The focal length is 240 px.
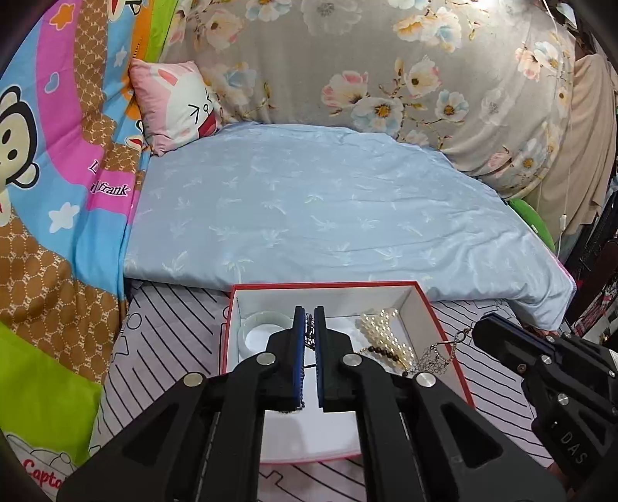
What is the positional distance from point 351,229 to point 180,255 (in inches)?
11.03

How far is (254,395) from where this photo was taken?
6.1 cm

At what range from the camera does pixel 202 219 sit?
369 millimetres

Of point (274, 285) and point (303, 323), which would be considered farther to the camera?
point (274, 285)

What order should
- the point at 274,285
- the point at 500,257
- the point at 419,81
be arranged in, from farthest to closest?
the point at 419,81, the point at 500,257, the point at 274,285

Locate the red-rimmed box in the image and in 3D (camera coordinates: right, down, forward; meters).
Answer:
[328,286], at (0.023, 0.041, 0.270)

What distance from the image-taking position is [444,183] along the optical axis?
739mm

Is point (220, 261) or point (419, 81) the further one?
point (419, 81)

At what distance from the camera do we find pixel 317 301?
0.28m

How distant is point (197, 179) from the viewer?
1.564 feet

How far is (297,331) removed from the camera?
0.326 ft

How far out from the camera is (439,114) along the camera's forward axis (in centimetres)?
80.2

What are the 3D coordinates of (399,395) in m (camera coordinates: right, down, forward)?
(0.029, 0.047, 0.062)

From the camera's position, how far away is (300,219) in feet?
1.34

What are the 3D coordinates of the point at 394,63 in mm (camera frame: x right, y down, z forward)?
(328, -722, 663)

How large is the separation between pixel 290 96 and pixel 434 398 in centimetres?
100.5

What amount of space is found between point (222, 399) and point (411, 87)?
107.4 cm

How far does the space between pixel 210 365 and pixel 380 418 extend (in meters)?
0.23

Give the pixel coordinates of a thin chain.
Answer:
(309, 328)
